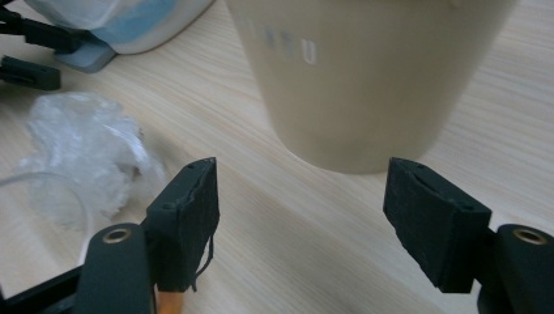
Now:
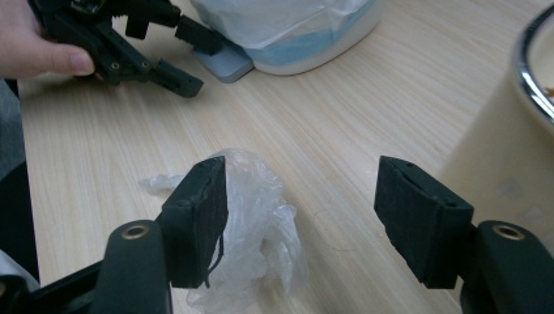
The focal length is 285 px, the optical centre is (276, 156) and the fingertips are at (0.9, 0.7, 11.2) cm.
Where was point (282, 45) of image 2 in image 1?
[122, 17]
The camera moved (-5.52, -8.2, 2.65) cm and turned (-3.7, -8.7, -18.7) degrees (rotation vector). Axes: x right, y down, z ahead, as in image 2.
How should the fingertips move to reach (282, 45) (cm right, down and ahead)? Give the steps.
Same point in image 1: (122, 17)
Lens distortion: small
Without the rotation = (122, 17) rotated by (3.7, 8.7, 18.7) degrees = (222, -33)
Parallax in y = -33 - 45 = -78 px
Pixels from centre = -33 - 156 = -189 px
Depth = (focal length * move down - pixels from centre * move ahead) / parallax = (285 * (-8.2) - (-189) * 2.65) / (-78) = (-2337 - (-500.85)) / (-78) = -1836.15 / (-78) = 23.5 cm
Right of the camera = (x - centre x) * depth / focal length = (282 - 276) * 23.5 / 285 = 0.5 cm
Down from the camera = (y - centre y) * depth / focal length = (45 - 156) * 23.5 / 285 = -9.2 cm
From the fingertips = (right, down, depth) - fingertips = (0.5, -9.2, 23.5) - (0.9, 0.7, 11.2) = (-0.4, -9.9, 12.3) cm
Would closing now pinch that exact spot? no
